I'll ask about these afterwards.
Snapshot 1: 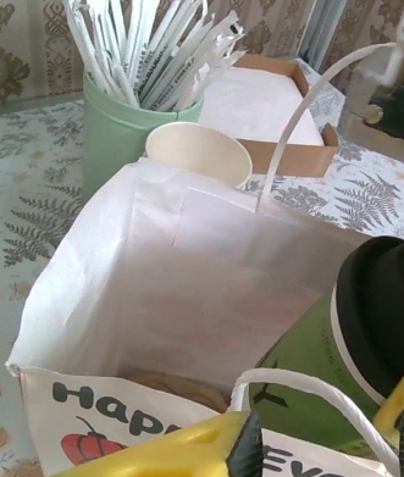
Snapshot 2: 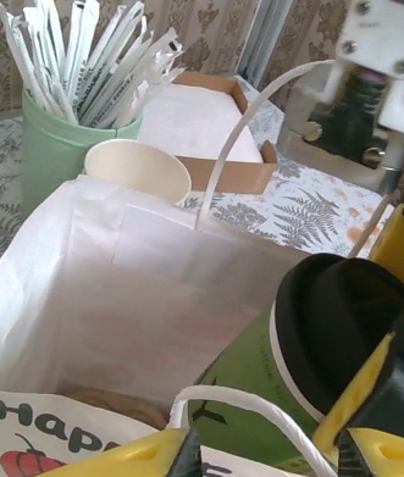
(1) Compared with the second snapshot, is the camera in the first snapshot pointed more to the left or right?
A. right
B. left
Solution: B
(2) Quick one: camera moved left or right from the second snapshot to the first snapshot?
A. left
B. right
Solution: A
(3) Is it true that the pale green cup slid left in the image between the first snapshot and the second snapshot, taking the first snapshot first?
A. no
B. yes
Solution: B
